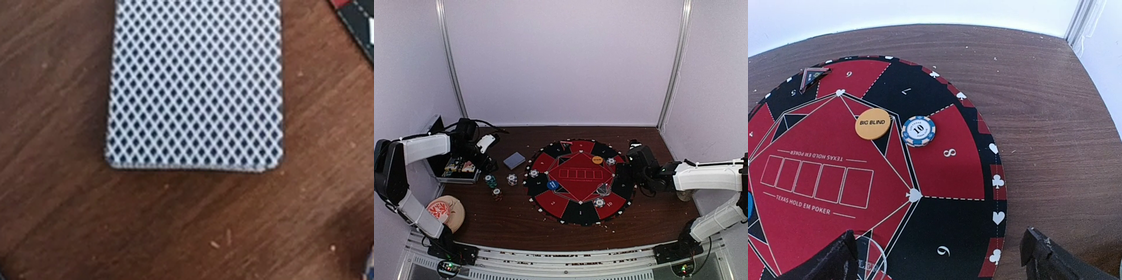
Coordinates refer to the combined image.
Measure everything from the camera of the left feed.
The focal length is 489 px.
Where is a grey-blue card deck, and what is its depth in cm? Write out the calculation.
Position in the image: (196, 65)
Opposite edges: (112, 65), (281, 65)
Apparent size = 281 - 112 = 169 px
Physical size ≈ 6.3 cm
Depth = focal length · physical size / apparent size = 489 · 6.3 / 169 = 18.2 cm
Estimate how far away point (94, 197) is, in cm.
19.0
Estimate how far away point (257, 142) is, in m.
0.169
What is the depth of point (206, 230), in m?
0.184
